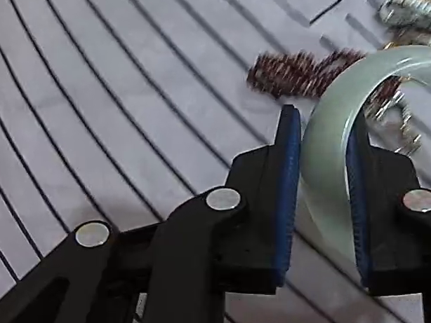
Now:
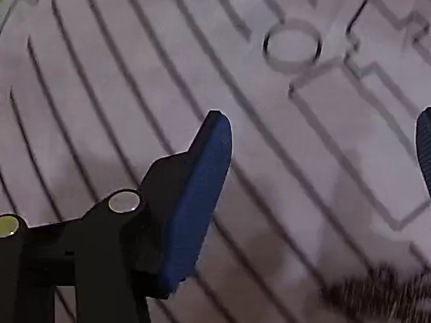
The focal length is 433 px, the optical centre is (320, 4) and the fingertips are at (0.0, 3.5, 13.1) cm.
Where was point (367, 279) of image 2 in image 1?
[284, 62]
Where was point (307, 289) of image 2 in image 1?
[235, 74]
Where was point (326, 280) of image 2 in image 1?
[249, 66]
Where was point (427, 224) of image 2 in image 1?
[333, 19]
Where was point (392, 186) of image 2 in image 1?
out of view
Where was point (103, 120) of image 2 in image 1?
out of view
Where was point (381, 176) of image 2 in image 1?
out of view
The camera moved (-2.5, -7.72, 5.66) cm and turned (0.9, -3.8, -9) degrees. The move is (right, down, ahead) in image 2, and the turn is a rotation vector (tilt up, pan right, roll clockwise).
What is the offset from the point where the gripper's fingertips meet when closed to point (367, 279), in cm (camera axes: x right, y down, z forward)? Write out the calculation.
Same point in image 1: (284, 62)
Lens distortion: too large to triangulate
Depth ≈ 14.2 cm
Right of the camera ≈ 1.8 cm
Down from the camera ≈ 10.7 cm
From the fingertips = (right, down, depth) - fingertips = (1.8, 10.7, 14.2) - (0.0, 3.5, 13.1) = (1.8, 7.2, 1.1) cm
Would closing now pinch that exact spot? no
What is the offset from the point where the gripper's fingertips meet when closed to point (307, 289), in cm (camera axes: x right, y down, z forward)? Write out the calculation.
Same point in image 1: (235, 74)
Lens distortion: too large to triangulate
Depth ≈ 13.8 cm
Right of the camera ≈ -0.5 cm
Down from the camera ≈ 10.8 cm
From the fingertips = (right, down, depth) - fingertips = (-0.5, 10.8, 13.8) - (0.0, 3.5, 13.1) = (-0.5, 7.3, 0.7) cm
Would closing now pinch that exact spot? no
